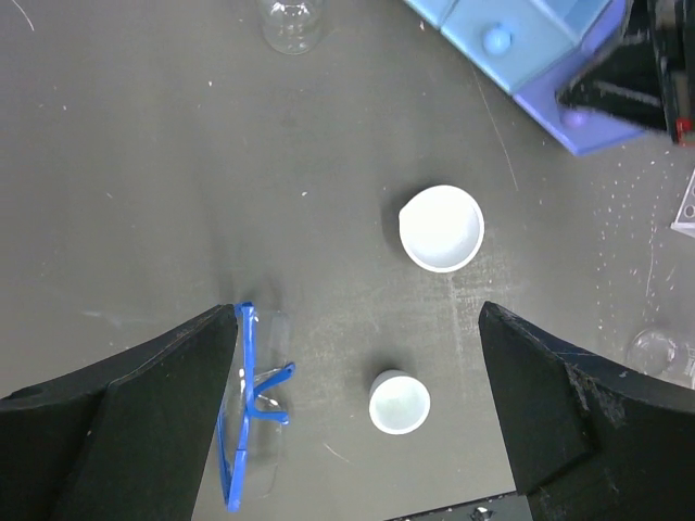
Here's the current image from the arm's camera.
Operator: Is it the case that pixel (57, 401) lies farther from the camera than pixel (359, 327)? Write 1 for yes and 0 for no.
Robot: 0
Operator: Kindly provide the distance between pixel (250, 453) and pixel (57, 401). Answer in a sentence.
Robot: The straight-line distance between pixel (250, 453) and pixel (57, 401) is 30.9 cm.
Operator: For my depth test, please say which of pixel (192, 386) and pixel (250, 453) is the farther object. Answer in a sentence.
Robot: For pixel (192, 386) versus pixel (250, 453), the deeper object is pixel (250, 453).
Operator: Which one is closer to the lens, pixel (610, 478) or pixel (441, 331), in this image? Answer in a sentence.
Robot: Of pixel (441, 331) and pixel (610, 478), the one nearer the lens is pixel (610, 478).
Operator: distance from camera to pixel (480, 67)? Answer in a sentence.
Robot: Relative to the camera, pixel (480, 67) sits at a depth of 33.8 cm.
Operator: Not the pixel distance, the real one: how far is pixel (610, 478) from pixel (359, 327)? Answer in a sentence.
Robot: As the crow flies, pixel (610, 478) to pixel (359, 327) is 27.7 cm.
